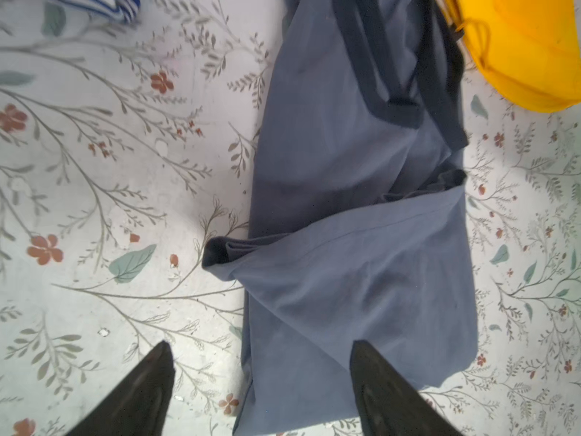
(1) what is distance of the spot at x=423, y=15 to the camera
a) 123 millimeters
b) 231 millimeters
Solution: b) 231 millimeters
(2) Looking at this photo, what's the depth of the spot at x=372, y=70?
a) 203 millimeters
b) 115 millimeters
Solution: a) 203 millimeters
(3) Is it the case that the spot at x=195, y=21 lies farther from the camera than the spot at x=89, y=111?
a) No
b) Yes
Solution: b) Yes
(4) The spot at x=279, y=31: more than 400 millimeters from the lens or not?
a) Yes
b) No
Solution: b) No
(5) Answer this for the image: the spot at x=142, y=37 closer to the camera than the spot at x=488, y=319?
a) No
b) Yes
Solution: b) Yes
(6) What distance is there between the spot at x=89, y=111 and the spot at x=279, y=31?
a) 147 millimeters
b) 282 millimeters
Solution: a) 147 millimeters
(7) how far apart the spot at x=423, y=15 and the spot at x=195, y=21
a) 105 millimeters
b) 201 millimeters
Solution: b) 201 millimeters
